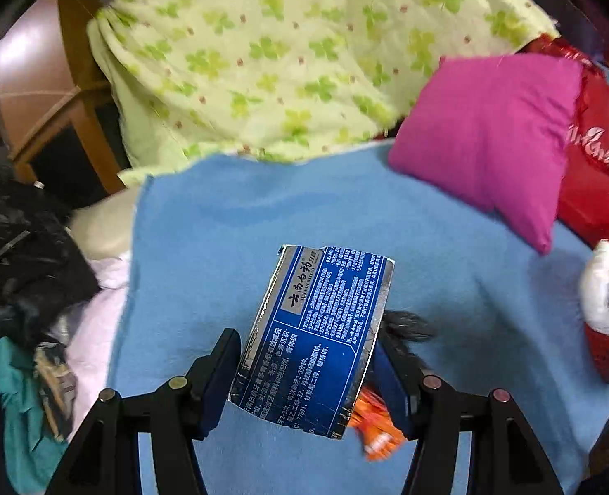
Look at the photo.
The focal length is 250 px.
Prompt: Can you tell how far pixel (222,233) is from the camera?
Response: 0.434 m or so.

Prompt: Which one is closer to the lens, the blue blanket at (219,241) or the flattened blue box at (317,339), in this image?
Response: Pretty sure it's the flattened blue box.

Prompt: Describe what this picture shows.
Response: A black two-fingered gripper is around a blue box with white Chinese text, above a blue cloth with a magenta cushion, a yellow-green patterned cloth and a red bag behind it.

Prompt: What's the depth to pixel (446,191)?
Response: It's 0.407 m away.

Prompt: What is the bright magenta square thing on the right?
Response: A pillow or cushion

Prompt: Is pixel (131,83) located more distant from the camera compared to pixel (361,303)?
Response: Yes.

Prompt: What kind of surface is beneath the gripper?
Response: It is a soft surface covered with a light blue cloth.

